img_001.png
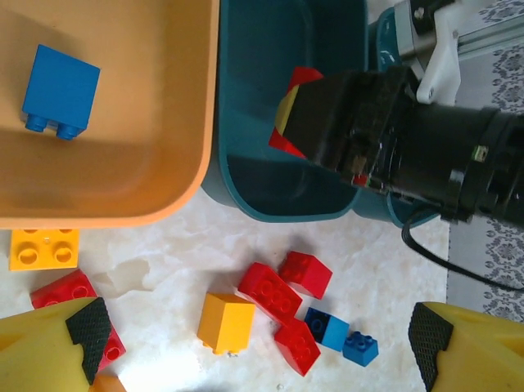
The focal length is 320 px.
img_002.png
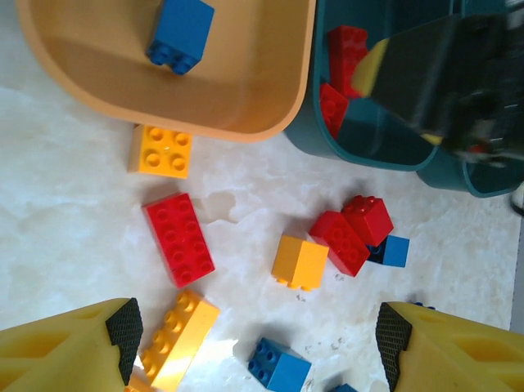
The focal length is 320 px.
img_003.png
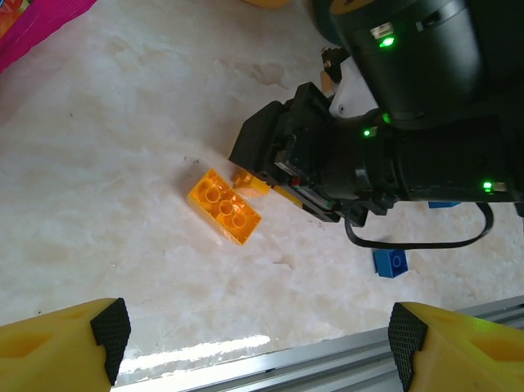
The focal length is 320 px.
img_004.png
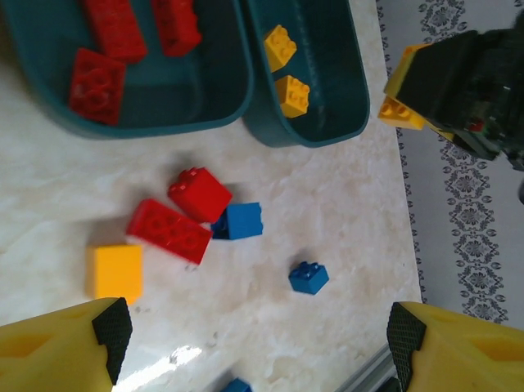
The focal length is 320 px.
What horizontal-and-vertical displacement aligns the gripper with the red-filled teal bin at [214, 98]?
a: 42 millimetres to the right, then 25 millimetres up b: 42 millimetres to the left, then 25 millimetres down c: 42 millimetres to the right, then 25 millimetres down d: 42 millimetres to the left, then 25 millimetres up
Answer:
d
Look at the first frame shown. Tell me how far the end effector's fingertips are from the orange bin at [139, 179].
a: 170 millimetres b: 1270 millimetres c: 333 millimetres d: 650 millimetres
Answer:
a
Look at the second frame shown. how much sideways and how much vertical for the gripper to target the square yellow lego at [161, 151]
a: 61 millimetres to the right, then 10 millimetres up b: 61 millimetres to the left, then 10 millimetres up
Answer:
b
